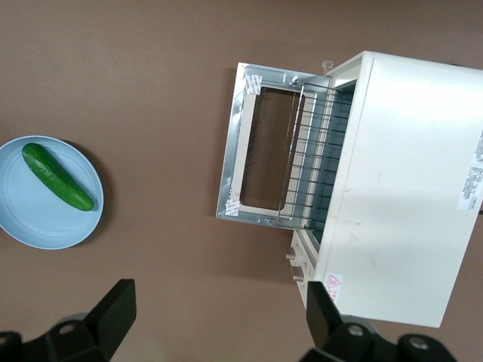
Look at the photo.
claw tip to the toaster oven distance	28 cm
